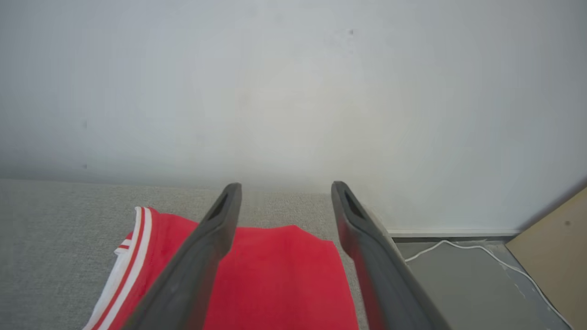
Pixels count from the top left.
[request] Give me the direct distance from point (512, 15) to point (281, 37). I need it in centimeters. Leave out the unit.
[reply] 37
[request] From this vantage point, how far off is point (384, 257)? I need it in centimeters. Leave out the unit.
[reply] 7
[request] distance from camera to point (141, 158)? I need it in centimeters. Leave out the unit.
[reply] 39
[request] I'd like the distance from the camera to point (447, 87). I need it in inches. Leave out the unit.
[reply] 16
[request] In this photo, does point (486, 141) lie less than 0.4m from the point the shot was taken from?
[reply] no
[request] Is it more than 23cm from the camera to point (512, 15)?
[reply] yes
